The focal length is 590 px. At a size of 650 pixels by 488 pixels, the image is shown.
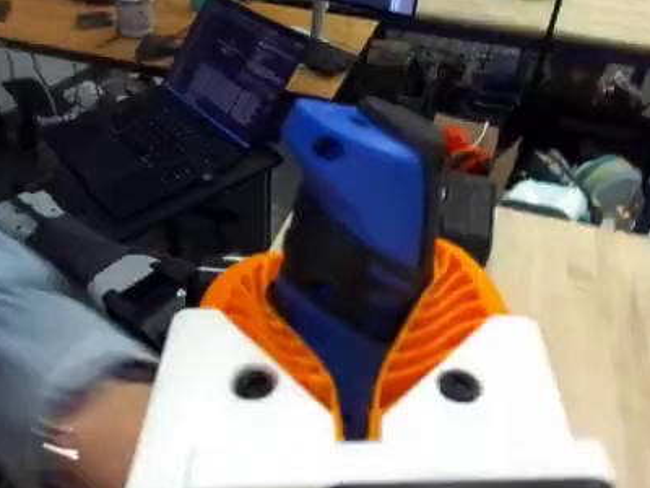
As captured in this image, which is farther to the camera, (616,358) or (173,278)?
(616,358)

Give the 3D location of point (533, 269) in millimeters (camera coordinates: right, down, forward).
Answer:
(280, 33, 794)

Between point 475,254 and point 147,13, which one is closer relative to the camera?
point 475,254

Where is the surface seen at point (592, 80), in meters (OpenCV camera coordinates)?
(0.992, -0.608, 2.160)

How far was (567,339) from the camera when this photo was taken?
705mm

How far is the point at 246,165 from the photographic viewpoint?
2.989ft

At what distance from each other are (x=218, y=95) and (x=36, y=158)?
882mm

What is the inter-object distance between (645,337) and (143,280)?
59.4cm

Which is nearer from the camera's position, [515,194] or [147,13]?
[515,194]

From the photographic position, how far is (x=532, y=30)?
1.753 metres

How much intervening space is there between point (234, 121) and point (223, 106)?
41mm

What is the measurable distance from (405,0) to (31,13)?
101.0 cm

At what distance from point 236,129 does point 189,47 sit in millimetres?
217

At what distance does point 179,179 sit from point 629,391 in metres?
0.658

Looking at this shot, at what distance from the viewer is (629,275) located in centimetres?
79.9

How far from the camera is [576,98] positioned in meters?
2.160

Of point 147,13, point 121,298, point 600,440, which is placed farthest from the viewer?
point 147,13

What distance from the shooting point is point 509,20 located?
5.851 feet

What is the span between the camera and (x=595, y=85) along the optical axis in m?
2.167

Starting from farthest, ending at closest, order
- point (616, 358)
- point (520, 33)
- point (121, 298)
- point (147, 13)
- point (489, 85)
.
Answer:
1. point (489, 85)
2. point (520, 33)
3. point (147, 13)
4. point (616, 358)
5. point (121, 298)

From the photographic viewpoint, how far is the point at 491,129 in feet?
3.897

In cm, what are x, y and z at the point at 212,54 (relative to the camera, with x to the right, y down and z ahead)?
(-19.5, -32.8, 101.6)

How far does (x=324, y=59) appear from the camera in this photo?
143.6cm
